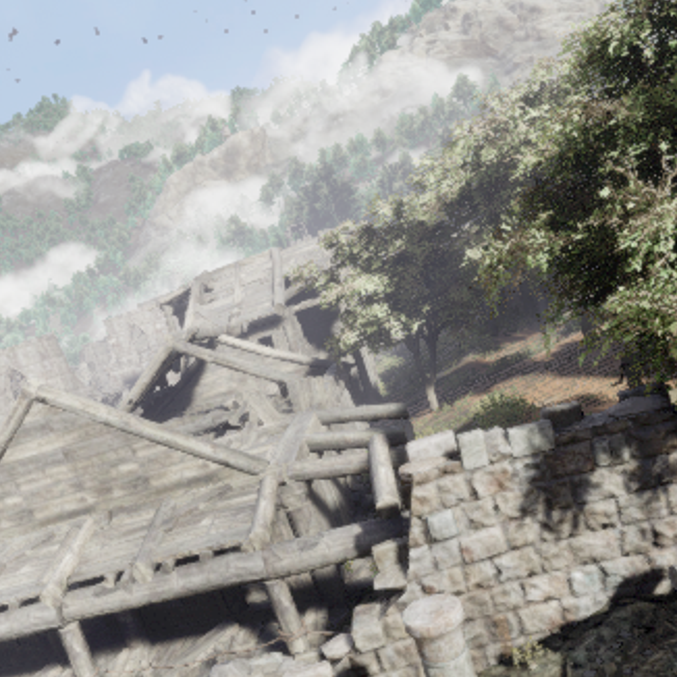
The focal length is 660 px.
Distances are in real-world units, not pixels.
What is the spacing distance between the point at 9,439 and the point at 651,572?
12.3 m

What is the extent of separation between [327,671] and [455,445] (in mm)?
3703

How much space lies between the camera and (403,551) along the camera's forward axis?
30.5ft

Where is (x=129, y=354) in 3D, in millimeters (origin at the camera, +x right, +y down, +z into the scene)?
(-21702, 1865, 67319)

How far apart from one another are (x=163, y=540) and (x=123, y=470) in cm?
222

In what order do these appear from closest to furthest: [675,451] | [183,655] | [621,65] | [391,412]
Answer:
[675,451]
[621,65]
[183,655]
[391,412]

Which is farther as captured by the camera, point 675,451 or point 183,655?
point 183,655

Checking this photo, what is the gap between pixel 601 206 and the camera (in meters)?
9.70

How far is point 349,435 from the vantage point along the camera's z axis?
15.5m

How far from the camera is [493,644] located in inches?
352

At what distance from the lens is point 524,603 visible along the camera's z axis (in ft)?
29.2

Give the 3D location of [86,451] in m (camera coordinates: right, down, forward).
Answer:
(-5.47, 2.46, 13.63)

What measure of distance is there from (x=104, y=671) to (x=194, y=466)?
4441mm

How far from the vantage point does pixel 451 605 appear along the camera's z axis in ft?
21.0

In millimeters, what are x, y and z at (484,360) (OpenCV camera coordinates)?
(6586, 1295, 32000)

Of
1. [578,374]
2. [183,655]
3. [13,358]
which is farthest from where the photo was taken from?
[13,358]

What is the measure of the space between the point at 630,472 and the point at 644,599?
1.72m

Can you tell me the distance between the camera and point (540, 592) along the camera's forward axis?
8.88 meters

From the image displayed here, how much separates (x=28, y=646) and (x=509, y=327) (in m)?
27.2

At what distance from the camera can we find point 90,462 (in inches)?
537

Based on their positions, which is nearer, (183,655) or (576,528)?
(576,528)

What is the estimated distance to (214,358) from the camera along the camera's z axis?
22.6 metres

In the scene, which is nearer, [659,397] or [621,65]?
[659,397]
